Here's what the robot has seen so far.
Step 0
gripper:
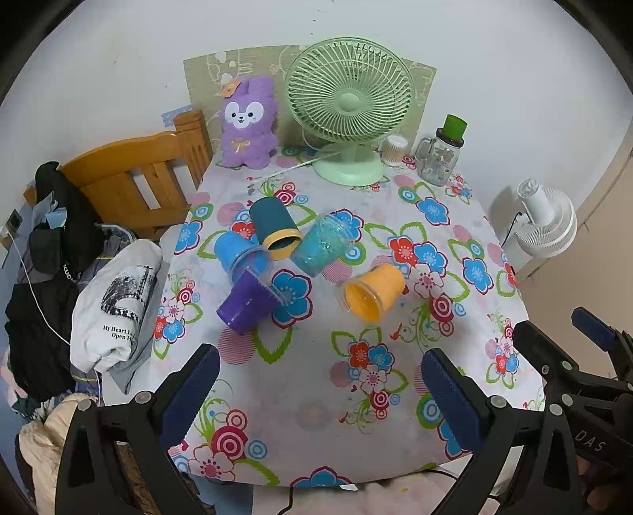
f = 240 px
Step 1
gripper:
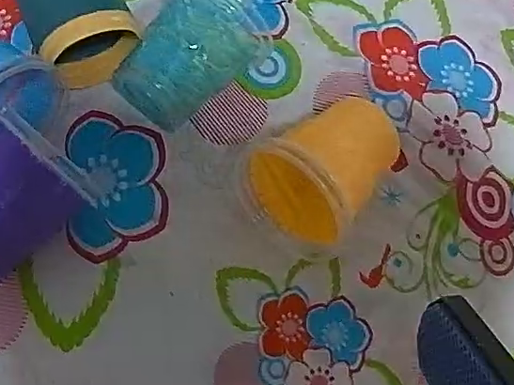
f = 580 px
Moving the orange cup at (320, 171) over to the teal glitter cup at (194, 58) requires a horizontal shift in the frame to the left.
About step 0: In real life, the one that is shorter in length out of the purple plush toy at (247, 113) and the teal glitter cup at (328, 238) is the teal glitter cup.
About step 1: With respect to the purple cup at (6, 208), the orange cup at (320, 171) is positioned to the right in the frame.
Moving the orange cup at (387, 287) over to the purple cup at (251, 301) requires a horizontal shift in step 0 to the left.
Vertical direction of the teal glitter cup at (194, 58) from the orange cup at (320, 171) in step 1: up
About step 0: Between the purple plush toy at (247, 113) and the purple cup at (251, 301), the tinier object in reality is the purple cup.
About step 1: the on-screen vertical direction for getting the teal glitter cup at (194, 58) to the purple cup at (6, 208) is down
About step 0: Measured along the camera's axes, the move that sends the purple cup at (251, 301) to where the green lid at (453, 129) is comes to 39 centimetres to the right, 36 centimetres up and 11 centimetres forward.
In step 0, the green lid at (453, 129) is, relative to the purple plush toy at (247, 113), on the right.
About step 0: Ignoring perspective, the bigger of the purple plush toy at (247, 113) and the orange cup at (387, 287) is the purple plush toy.
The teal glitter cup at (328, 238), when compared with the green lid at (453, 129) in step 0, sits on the left.
